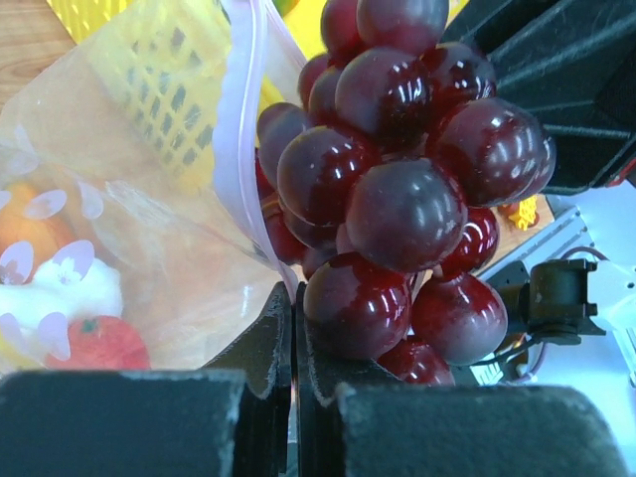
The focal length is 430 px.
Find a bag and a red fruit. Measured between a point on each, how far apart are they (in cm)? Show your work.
Bag: at (96, 302), depth ≈ 32.1 cm
Red fruit: at (357, 300), depth ≈ 9.0 cm
Difference across the image ≈ 16.7 cm
Depth difference = 32.1 − 9.0 = 23.1 cm
Straight-line distance = √(difference across the image² + depth difference²) = √(16.7² + 23.1²) = 28.5 cm
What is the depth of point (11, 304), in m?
0.30
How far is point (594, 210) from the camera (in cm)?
71.9
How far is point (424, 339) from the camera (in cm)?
10.9
